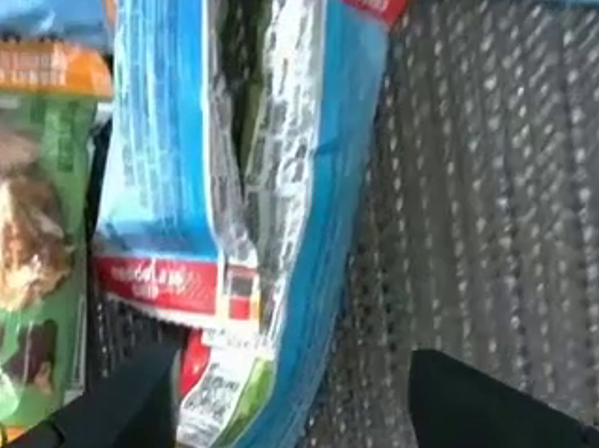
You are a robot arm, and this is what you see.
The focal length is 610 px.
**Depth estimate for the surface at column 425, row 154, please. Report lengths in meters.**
0.177

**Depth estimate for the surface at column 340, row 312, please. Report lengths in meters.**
0.170

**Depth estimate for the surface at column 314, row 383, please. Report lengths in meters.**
0.157

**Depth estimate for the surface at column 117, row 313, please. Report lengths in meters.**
0.154

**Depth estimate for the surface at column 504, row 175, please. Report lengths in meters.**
0.181

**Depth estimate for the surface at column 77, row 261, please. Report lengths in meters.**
0.146

